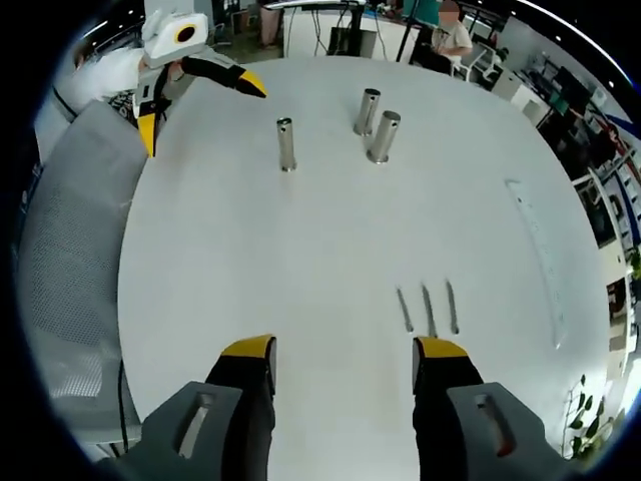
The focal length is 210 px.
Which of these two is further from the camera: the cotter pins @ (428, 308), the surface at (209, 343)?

the cotter pins @ (428, 308)

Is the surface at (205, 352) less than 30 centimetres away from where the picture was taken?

yep

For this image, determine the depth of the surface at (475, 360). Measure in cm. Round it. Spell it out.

sixteen centimetres

